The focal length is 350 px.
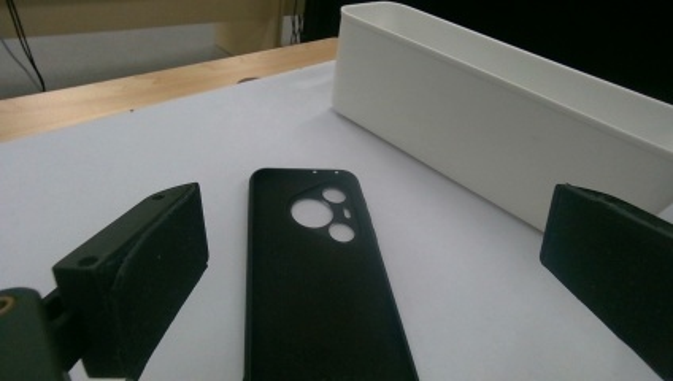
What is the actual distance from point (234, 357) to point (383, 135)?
0.22 metres

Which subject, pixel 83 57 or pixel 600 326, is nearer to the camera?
pixel 600 326

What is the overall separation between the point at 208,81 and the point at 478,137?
0.30m

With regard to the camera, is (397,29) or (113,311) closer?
(113,311)

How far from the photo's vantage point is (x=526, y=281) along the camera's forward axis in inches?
8.91

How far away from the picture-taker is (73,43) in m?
1.70

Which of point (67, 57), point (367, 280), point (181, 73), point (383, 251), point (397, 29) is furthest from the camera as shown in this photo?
point (67, 57)

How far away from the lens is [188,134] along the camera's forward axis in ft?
0.92

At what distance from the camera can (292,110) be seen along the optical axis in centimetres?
33.8

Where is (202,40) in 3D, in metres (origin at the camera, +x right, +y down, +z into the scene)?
(-0.763, -0.854, 1.946)

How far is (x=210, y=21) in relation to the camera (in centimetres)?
146.3

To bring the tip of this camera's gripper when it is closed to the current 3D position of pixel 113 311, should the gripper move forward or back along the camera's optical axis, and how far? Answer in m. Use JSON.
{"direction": "back", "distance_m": 0.053}

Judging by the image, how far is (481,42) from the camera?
314mm

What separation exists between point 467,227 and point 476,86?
10.2 cm

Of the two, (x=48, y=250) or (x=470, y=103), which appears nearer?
(x=48, y=250)

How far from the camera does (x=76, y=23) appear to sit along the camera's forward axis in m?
1.15

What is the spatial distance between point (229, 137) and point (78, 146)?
106mm

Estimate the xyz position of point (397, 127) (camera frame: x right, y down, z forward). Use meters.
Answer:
(0.053, -0.055, 0.303)

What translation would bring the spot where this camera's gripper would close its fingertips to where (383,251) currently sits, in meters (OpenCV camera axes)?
(0.020, 0.037, 0.112)

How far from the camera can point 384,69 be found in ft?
0.93

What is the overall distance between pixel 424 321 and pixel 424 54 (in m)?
0.19

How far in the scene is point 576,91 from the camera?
0.28 m

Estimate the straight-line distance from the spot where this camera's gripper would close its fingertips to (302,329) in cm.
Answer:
9.4

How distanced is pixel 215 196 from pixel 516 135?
213 mm

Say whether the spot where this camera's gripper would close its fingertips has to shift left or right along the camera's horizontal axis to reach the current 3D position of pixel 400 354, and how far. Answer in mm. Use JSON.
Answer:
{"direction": "right", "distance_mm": 22}

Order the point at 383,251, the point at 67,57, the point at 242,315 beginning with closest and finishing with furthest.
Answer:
the point at 242,315 → the point at 383,251 → the point at 67,57

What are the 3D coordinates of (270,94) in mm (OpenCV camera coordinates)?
(-68, -99, 354)
